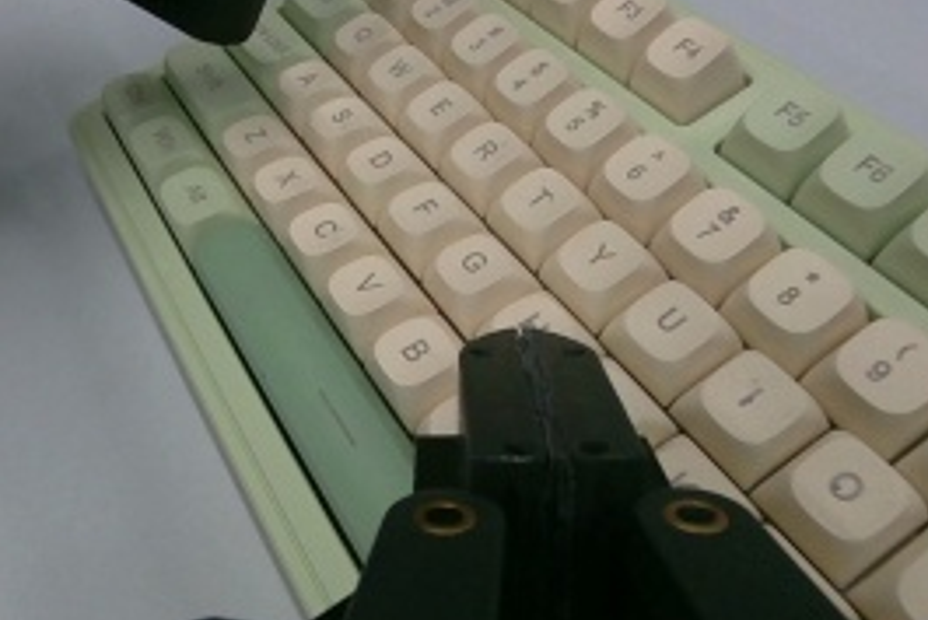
Would you mind estimating how wide the keys is (centimetres)? Tell me briefly.
Answer: It measures about 1.8 cm.
What depth does the camera see the keys at (centimetres)? Tell me briefly.
Answer: Around 15.6 cm.
